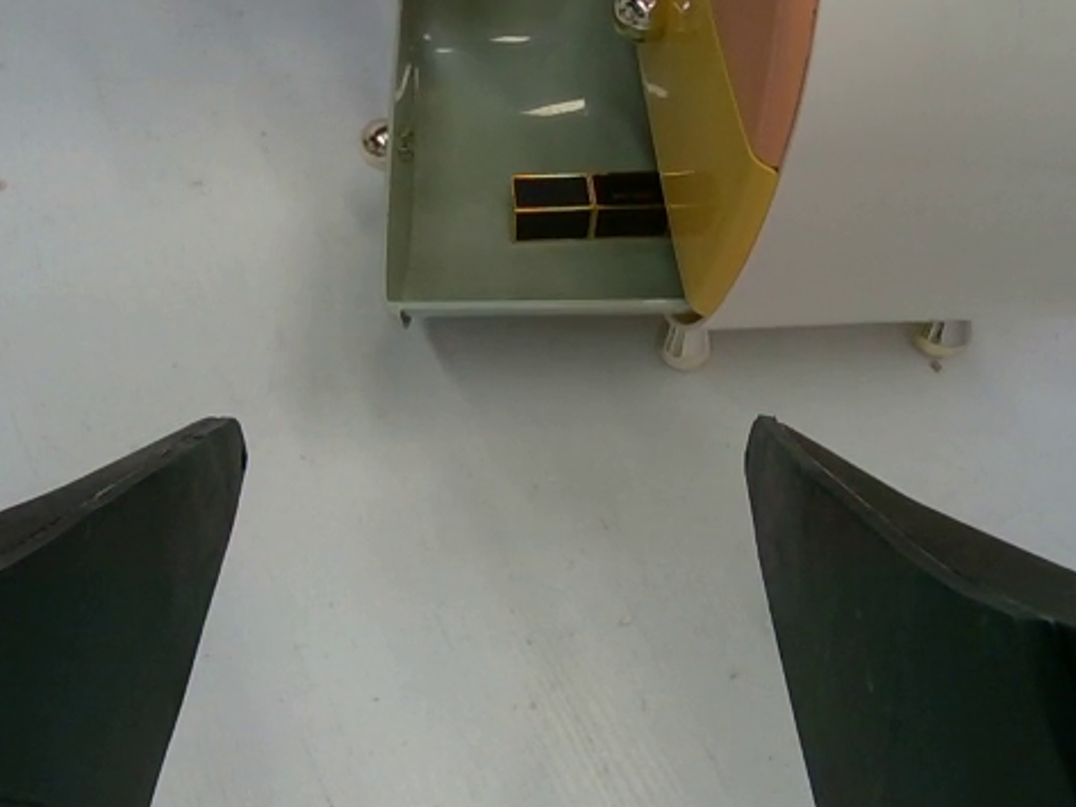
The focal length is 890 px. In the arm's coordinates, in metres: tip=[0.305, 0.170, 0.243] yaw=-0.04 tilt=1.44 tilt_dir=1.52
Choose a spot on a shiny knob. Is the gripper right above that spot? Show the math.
Shiny knob: pixel (638, 7)
Going straight down, the gripper lands at: (465, 697)
Error right in the image ≈ 0.051 m
Error up in the image ≈ 0.215 m
Image right, in the arm's axes = (cos(yaw), sin(yaw)) = (cos(-0.04), sin(-0.04)) = (0.999, -0.040)
Image up, in the arm's axes = (-sin(yaw), cos(yaw)) = (0.040, 0.999)
Move = error right × image right + error up × image up = 0.051 × (0.999, -0.040) + 0.215 × (0.040, 0.999) = (0.060, 0.213) m
Goal = tip + move = (0.305, 0.170) + (0.060, 0.213) = (0.365, 0.383) m
Length of the move = √(0.060² + 0.213²) = 0.221 m
Lined up (within 0.02 m)? 0.221 ≥ 0.02, so no
